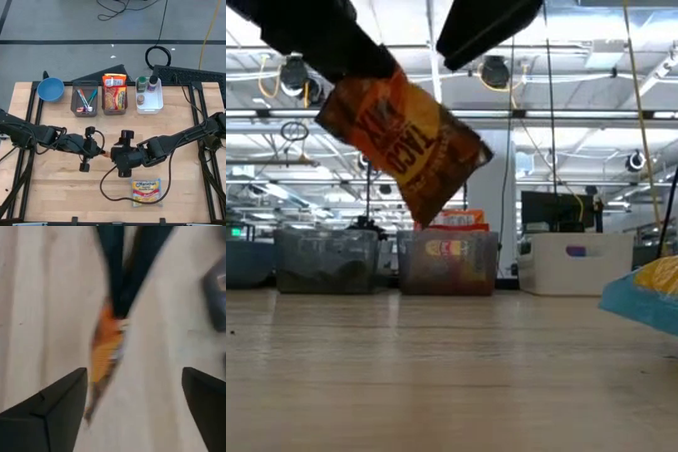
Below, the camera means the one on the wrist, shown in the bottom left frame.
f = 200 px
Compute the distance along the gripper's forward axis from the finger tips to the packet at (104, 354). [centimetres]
2.7 cm ahead.
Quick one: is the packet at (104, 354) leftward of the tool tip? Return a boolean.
True
